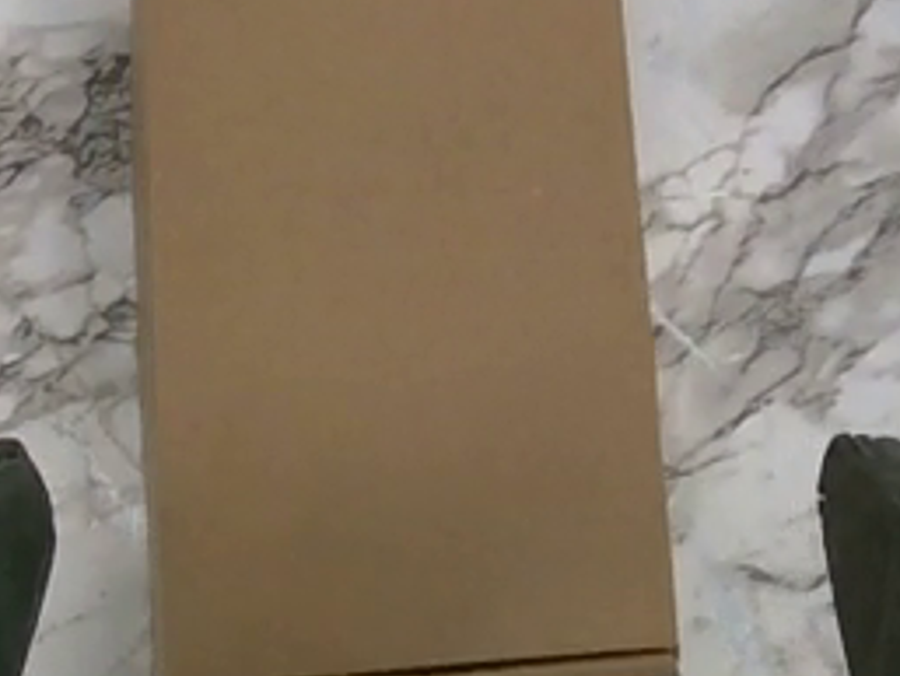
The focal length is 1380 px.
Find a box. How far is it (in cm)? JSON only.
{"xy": [397, 366], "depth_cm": 24.7}
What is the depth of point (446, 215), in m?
0.26
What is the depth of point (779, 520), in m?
0.31
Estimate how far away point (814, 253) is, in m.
0.33
